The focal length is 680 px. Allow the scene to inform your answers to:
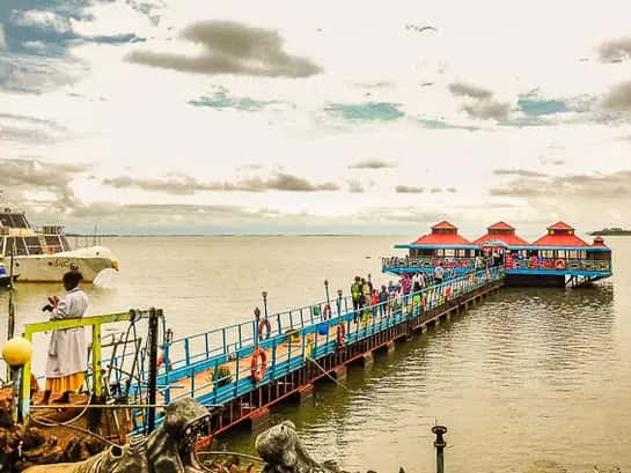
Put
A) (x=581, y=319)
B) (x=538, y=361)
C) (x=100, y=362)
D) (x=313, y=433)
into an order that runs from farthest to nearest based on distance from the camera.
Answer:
1. (x=581, y=319)
2. (x=538, y=361)
3. (x=313, y=433)
4. (x=100, y=362)

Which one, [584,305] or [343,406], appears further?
[584,305]

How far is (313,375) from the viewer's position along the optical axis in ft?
68.9

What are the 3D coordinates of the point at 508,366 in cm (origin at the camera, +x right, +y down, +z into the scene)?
(753, 505, 2593)

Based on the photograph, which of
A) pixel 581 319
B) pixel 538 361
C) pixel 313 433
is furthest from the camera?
pixel 581 319

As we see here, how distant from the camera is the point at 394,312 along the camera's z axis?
29313 mm

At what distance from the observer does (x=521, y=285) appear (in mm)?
53894

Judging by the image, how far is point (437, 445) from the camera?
1053 centimetres

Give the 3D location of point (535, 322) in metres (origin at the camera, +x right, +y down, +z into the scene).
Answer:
(12.09, 4.71, 36.52)

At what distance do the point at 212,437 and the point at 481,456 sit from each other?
21.7 ft

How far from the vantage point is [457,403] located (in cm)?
2058

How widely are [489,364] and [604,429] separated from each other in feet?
27.2

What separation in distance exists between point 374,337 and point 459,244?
2961 cm

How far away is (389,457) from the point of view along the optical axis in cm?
1600

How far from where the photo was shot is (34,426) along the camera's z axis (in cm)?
802

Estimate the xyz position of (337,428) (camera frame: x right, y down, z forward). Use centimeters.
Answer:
(60, 515, 1812)

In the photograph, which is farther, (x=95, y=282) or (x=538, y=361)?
(x=95, y=282)

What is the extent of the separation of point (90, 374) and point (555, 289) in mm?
47384

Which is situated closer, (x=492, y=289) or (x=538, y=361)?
(x=538, y=361)

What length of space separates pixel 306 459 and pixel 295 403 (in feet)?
47.5

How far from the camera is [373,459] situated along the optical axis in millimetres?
15836

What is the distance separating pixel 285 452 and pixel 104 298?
186 ft

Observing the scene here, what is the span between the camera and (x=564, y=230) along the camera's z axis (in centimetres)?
5414
